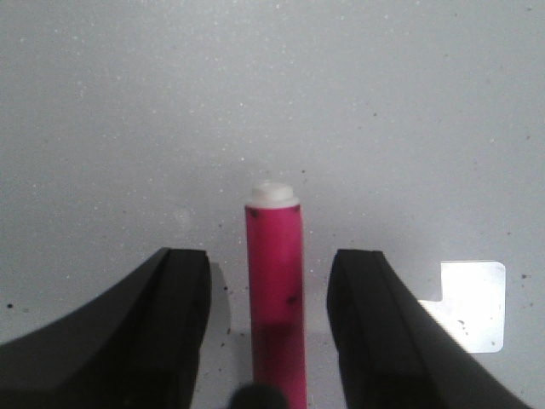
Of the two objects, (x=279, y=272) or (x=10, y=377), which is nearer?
(x=10, y=377)

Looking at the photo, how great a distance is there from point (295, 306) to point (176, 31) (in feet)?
0.289

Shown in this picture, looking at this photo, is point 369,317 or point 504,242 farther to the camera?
point 504,242

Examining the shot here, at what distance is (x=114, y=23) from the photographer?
0.415ft

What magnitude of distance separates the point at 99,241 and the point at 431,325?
99 millimetres

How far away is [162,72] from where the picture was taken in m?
0.127

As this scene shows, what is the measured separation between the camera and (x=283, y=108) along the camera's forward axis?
12.7cm

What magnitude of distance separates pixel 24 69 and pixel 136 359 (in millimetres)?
98

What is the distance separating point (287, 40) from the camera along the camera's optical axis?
12.5 centimetres

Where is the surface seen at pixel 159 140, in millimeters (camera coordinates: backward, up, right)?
(-128, 14, -35)

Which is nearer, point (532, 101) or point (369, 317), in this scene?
point (369, 317)

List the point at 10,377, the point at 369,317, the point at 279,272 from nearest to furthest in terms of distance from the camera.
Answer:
1. the point at 10,377
2. the point at 369,317
3. the point at 279,272

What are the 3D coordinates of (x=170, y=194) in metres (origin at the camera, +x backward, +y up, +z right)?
(-0.129, -0.003, -0.032)

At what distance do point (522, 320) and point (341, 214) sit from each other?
65 millimetres

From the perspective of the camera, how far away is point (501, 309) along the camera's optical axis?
129 mm

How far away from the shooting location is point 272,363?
12.0 cm

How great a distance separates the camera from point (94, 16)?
127 millimetres

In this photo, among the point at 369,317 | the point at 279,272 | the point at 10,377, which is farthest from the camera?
the point at 279,272

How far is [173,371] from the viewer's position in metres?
0.075

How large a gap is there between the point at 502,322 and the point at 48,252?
14.2 centimetres

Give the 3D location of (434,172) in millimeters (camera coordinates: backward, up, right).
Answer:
(-127, 4, 49)

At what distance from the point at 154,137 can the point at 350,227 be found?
6.6cm

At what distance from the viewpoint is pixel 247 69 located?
0.414ft
